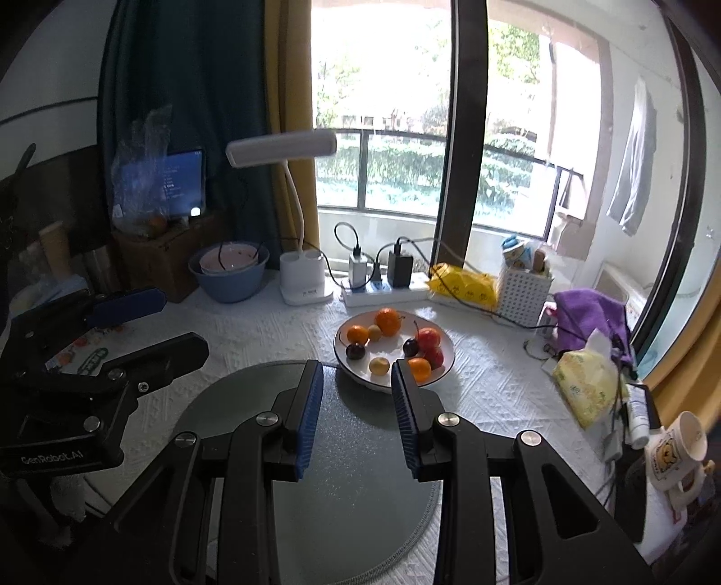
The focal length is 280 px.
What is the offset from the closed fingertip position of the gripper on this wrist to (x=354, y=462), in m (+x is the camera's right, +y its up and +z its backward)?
(-0.003, -0.144, -0.129)

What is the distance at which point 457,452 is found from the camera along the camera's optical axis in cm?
6.3

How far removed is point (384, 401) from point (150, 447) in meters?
0.310

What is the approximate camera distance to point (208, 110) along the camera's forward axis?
1.534 feet

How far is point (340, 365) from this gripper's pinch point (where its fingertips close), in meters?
0.270

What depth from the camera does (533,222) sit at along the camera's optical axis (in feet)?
6.069

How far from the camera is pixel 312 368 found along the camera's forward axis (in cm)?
11.2

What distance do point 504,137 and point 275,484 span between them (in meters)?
2.275

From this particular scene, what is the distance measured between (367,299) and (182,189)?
1.648ft

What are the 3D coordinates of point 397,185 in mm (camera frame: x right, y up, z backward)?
(103, 271, -651)

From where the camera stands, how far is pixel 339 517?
0.202 m

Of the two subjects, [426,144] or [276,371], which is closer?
[276,371]

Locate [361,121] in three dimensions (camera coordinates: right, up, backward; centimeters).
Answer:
(1.2, 39.7, -55.0)

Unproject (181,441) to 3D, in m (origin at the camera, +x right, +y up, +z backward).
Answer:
(-0.051, -0.043, -0.062)

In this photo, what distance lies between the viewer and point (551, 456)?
0.178 ft

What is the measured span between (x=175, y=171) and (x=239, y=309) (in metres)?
0.387

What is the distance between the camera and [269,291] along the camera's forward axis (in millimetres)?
557

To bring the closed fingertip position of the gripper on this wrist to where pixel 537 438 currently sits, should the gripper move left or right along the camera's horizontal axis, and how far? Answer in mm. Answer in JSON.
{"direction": "right", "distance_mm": 54}

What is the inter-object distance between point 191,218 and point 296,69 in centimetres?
40.0

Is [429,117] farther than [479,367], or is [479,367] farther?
[429,117]

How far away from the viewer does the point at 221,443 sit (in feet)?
0.226

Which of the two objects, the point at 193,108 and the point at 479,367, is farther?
the point at 193,108

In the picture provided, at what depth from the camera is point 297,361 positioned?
0.394 meters

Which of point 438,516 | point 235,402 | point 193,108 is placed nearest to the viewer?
point 438,516

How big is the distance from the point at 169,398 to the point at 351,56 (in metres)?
0.740

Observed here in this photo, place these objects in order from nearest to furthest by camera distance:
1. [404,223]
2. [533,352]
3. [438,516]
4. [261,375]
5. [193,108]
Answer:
[438,516], [261,375], [533,352], [193,108], [404,223]

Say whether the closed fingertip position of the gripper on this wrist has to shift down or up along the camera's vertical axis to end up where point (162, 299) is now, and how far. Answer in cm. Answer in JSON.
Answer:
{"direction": "up", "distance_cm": 3.3}
